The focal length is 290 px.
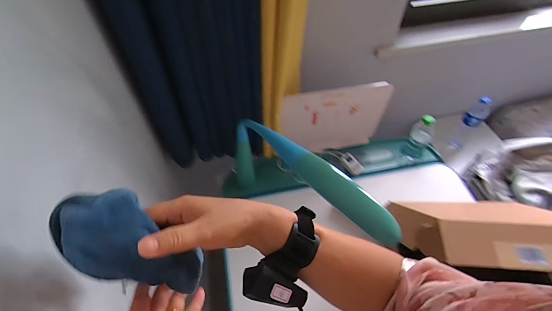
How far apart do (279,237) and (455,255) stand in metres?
0.420

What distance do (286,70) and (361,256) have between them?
0.524 meters

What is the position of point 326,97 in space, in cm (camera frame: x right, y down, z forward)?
(15.0, -17.3, 85.8)

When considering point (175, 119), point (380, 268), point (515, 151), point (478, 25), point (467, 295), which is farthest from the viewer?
point (478, 25)

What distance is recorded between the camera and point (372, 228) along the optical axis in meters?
0.551

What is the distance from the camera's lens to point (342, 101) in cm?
87.9

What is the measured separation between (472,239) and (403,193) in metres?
0.564

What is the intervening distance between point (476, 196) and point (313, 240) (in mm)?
896

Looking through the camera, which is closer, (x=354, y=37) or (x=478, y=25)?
(x=354, y=37)

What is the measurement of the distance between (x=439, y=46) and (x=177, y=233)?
126.9cm

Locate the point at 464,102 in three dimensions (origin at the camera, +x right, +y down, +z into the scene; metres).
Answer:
(0.676, -0.192, 1.033)

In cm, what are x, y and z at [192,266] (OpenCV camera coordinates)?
(-9.0, 11.9, 30.9)

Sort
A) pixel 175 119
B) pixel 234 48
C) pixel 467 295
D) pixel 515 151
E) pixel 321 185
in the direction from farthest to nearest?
pixel 515 151 → pixel 175 119 → pixel 234 48 → pixel 321 185 → pixel 467 295

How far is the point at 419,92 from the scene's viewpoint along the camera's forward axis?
133.7 centimetres

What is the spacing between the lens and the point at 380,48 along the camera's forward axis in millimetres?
913

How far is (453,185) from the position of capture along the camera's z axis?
963mm

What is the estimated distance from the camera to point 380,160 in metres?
1.076

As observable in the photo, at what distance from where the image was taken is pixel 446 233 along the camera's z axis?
0.541m

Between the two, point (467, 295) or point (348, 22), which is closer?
point (467, 295)

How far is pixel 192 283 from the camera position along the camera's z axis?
30.8cm

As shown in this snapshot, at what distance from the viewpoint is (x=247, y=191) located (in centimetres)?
98.4

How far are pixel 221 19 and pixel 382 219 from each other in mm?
523

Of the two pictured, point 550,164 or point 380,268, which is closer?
point 380,268
